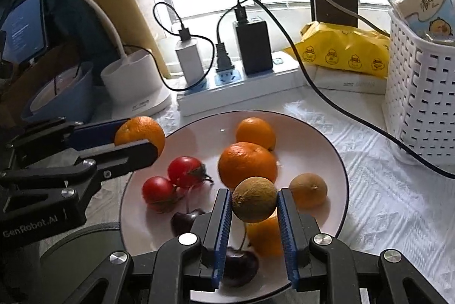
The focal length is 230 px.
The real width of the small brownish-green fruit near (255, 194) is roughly 2.2cm.
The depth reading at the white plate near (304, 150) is 19.4cm.
